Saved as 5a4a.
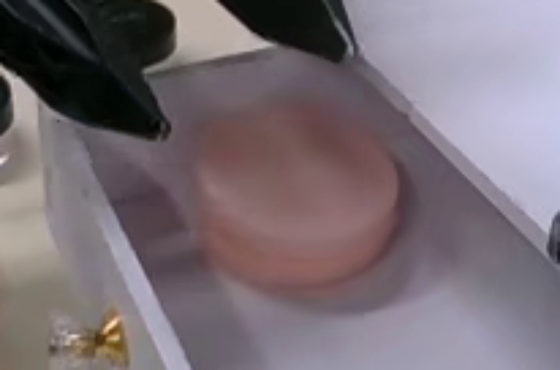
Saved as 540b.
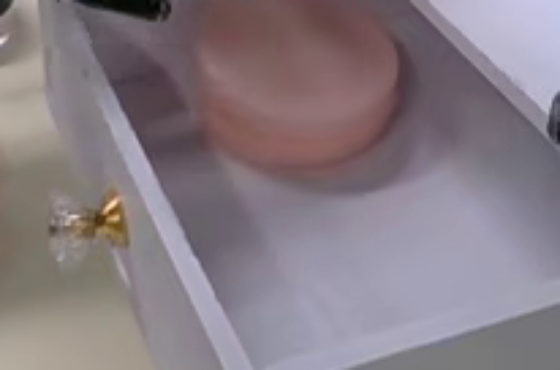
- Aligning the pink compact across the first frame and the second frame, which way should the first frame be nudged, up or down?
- Up
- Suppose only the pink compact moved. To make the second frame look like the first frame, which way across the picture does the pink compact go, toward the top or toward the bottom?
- Toward the bottom
